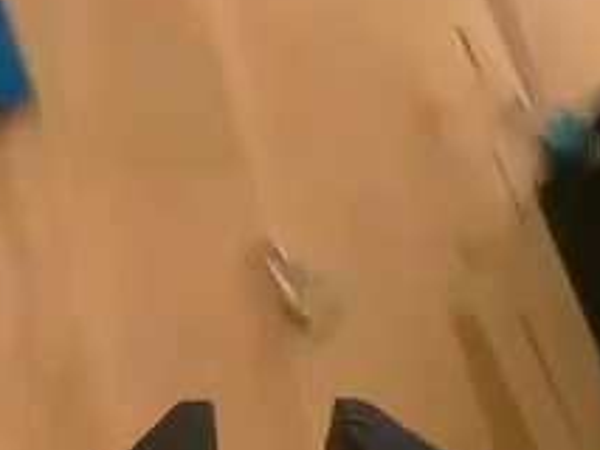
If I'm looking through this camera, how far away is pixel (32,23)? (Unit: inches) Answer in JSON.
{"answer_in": 10.3}

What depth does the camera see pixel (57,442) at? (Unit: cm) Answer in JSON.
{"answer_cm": 19.9}

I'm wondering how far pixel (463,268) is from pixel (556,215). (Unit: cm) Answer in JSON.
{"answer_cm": 3.1}

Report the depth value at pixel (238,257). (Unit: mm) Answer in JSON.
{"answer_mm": 234}

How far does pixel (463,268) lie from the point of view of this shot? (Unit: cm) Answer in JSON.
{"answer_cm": 24.5}

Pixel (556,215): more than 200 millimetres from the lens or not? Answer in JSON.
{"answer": true}

